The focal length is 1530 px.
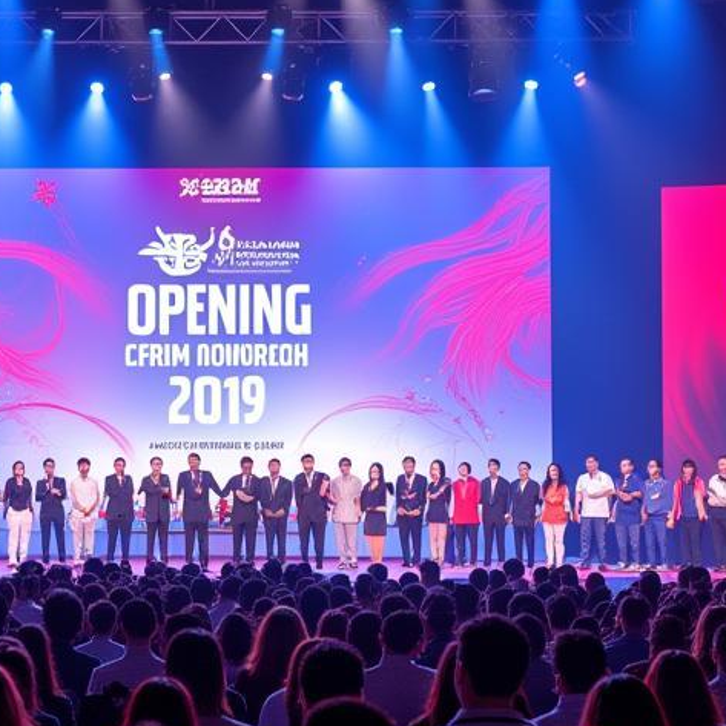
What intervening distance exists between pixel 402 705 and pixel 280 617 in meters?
0.68

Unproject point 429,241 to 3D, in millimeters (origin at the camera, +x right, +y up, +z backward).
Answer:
(903, 1677, -21507)

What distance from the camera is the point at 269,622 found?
6.85 meters

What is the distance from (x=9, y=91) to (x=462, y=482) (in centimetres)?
825

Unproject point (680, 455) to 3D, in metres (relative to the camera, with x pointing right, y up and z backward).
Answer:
(4.25, -1.25, -21.04)

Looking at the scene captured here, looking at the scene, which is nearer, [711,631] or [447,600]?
[711,631]

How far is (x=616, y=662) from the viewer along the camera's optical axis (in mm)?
7569

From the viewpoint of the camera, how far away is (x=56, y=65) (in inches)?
834

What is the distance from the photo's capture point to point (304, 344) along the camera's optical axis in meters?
21.2

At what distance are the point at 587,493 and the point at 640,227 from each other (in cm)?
382

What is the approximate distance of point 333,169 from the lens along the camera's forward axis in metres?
21.6

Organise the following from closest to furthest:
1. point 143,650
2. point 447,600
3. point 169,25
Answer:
1. point 143,650
2. point 447,600
3. point 169,25

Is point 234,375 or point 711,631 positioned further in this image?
point 234,375

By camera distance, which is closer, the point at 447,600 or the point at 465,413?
the point at 447,600

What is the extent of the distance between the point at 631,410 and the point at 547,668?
571 inches

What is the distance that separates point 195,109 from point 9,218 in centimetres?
303

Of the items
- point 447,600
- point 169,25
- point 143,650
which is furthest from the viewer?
point 169,25

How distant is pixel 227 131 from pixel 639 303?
20.3ft

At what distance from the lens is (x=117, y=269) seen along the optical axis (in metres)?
21.1

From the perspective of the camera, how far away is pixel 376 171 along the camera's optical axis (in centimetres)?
2164

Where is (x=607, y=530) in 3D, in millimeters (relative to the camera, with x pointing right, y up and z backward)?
(3370, -2331, -21559)

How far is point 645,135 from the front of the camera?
21.5 meters

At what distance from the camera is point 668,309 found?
21.2 m
